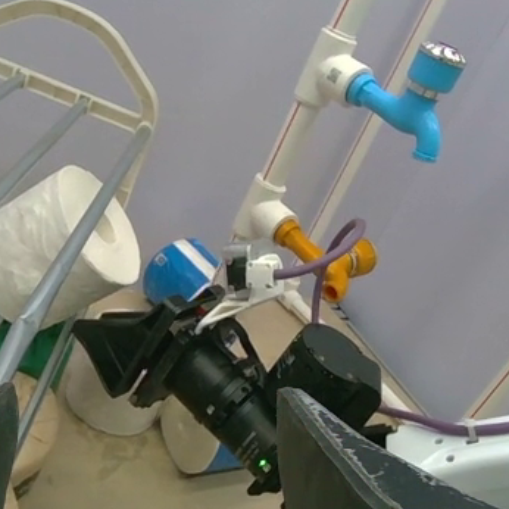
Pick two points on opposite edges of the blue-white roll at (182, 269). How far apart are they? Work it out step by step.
Actual span ≈ 11.6 cm
Edge pixels: (146, 296), (208, 250)
Span in pixels = √((208 − 146)² + (296 − 250)²) = 77 px
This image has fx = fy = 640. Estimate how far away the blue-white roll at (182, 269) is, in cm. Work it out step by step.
Depth = focal length × actual span / span in pixels = 640 × 11.6 / 77 = 96.4 cm
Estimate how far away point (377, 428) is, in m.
0.46
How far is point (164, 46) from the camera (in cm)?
77.9
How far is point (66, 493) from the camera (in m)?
0.65
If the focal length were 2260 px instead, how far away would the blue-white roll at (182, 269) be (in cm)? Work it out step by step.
Depth = focal length × actual span / span in pixels = 2260 × 11.6 / 77 = 340.5 cm
